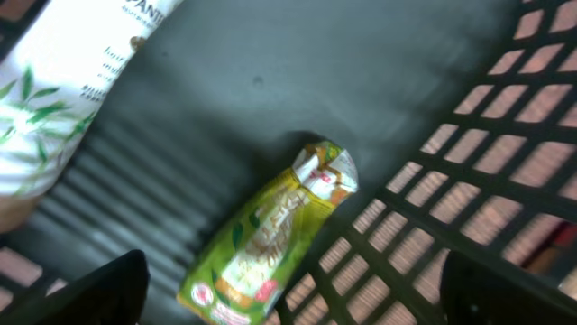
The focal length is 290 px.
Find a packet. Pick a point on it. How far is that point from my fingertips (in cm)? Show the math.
Where the fingertips would meet: at (286, 267), depth ≈ 9.5 cm
Packet: at (253, 254), depth ≈ 17.3 cm
Ahead = object depth - fingertip depth = 17.3 - 9.5 = 7.8 cm
Right of the fingertips ≈ -2.0 cm
Down from the fingertips ≈ 2.0 cm
Straight-line distance = √(ahead² + right² + down²) = √(7.8² + (-2.0)² + 2.0²) = 8.3 cm
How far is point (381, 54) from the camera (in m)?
0.21
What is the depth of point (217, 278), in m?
0.18
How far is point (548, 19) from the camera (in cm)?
18.5
